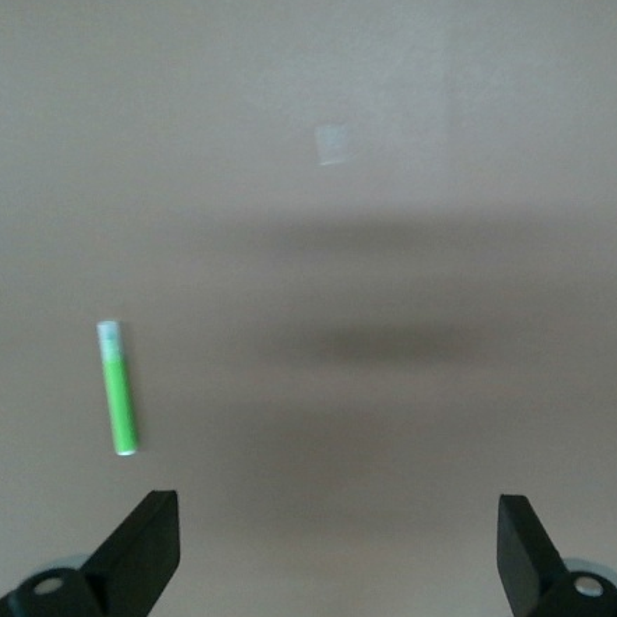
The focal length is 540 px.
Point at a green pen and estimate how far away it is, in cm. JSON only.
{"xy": [108, 330], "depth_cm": 48.7}
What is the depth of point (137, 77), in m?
0.43
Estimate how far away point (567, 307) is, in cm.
46.4
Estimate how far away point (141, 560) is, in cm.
12.6
